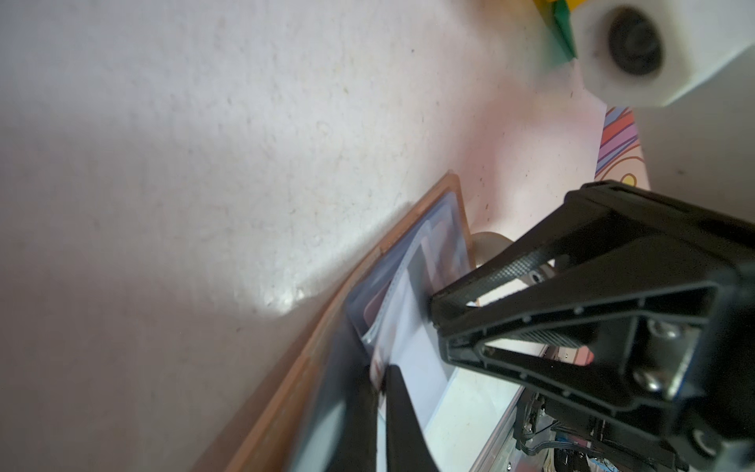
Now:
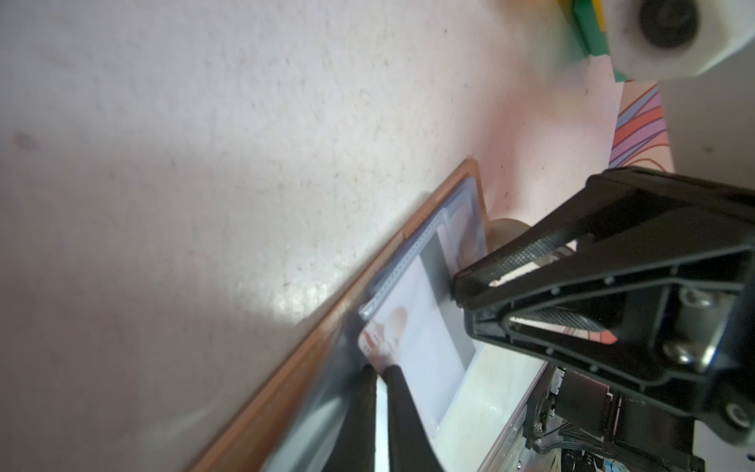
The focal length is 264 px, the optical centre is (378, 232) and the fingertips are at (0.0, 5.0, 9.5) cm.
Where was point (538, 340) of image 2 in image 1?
[512, 366]
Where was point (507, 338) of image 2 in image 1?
[481, 363]
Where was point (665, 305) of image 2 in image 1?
[634, 334]
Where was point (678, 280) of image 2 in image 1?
[645, 312]
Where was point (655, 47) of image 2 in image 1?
[625, 73]
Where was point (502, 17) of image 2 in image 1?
[476, 32]
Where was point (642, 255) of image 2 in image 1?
[610, 287]
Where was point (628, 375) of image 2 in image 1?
[599, 400]
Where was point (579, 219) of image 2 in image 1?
[554, 241]
